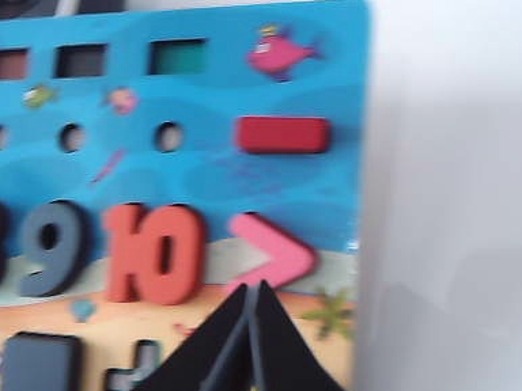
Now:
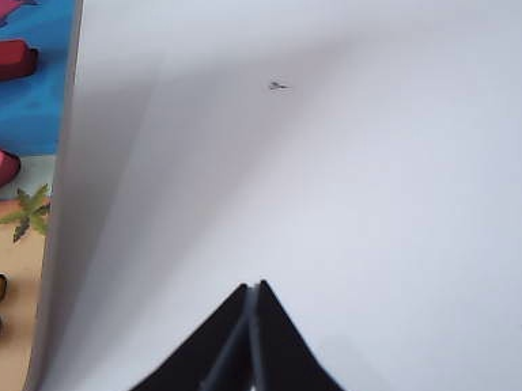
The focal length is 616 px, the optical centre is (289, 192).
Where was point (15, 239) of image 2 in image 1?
[318, 339]
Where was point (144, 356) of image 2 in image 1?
out of view
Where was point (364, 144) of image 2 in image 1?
out of view
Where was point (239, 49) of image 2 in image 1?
[504, 81]
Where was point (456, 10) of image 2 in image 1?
out of view
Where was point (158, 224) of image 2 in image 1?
[435, 312]
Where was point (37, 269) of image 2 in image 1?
[344, 377]
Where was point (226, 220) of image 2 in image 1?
[512, 329]
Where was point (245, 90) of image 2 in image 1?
[517, 148]
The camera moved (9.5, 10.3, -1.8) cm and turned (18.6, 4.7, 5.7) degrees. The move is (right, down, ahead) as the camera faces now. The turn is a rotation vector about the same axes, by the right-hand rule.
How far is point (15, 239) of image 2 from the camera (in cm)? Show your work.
In image 1: (318, 339)
Lens distortion: small
Without the rotation = (318, 339) rotated by (-18.6, -4.7, -5.7) degrees = (295, 575)
Disparity in y = 575 - 239 = 336 px
Pixels from centre = 575 - 192 = 383 px
Depth = (focal length * move down - pixels from centre * move ahead) / disparity = (616 * 10.3 - 383 * (-1.8)) / 336 = (6344.8 - (-689.4)) / 336 = 7034.2 / 336 = 20.9 cm
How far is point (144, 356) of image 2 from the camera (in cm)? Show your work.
In image 1: out of view, so can't triangulate
Estimated depth ≈ 19.5 cm
